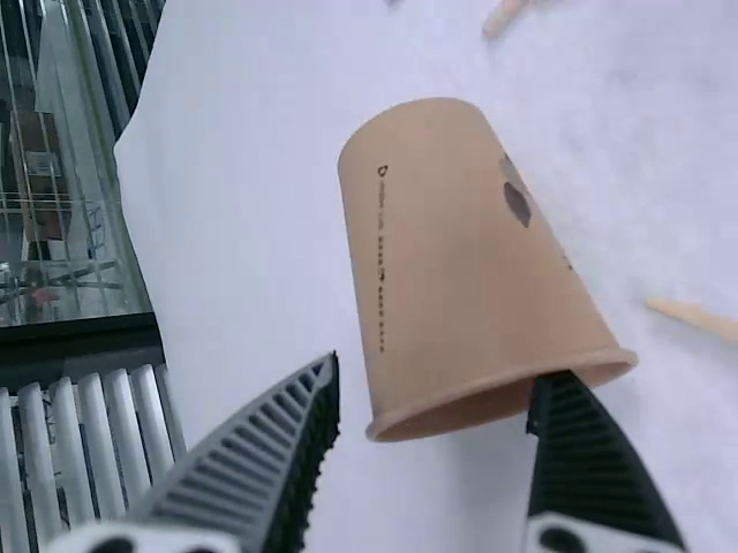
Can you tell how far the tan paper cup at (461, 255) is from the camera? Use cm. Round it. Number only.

12

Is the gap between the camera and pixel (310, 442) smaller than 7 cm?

no

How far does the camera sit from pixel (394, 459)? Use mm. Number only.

231

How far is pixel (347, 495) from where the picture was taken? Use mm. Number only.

261

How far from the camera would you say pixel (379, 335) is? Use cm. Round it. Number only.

12

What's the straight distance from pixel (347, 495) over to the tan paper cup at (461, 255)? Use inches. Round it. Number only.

7

